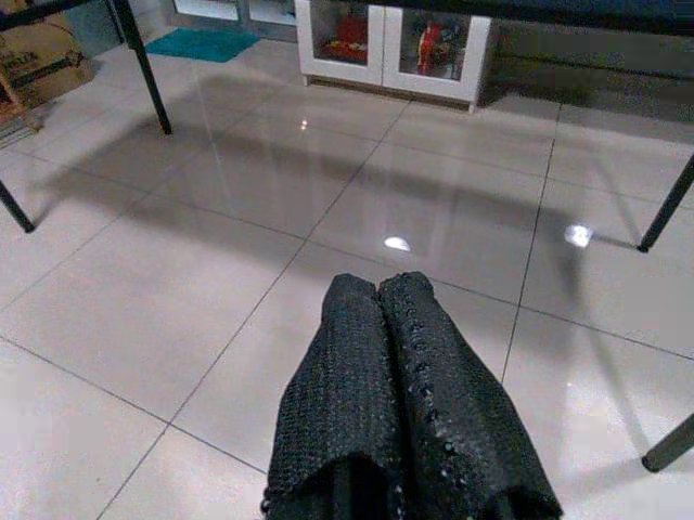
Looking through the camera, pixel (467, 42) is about 143.3 cm away.
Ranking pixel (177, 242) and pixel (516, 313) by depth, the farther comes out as pixel (177, 242).
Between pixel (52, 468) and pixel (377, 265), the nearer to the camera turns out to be pixel (52, 468).
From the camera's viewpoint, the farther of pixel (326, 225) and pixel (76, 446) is pixel (326, 225).
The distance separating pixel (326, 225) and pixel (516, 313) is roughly 52.7 cm.
